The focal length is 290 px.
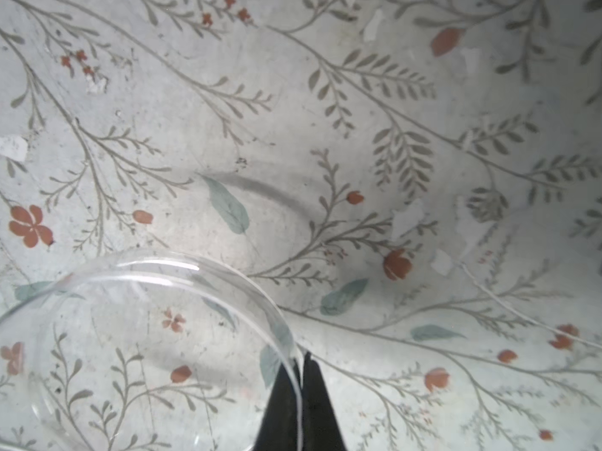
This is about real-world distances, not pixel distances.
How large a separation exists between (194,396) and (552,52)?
197 mm

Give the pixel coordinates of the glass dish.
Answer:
(118, 362)

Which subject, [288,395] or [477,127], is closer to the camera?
[288,395]

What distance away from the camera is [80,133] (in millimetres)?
109

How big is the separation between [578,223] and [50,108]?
211 millimetres

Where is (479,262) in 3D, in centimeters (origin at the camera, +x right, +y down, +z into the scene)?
(7.4, 1.4, 12.0)

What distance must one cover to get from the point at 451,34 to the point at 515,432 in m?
0.169

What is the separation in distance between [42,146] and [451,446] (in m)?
0.220

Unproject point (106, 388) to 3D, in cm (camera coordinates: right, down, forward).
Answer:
(-9.3, 7.3, 13.9)

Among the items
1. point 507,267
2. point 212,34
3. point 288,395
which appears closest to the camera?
point 288,395

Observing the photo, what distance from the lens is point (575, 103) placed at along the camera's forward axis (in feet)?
0.339

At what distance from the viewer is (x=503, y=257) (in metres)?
0.119

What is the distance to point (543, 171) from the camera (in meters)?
0.110

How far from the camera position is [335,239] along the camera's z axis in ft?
0.388

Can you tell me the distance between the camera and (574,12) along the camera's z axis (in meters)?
0.096

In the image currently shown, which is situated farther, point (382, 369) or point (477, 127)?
point (382, 369)

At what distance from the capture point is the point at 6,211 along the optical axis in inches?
4.64

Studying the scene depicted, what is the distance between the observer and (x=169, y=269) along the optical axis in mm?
123
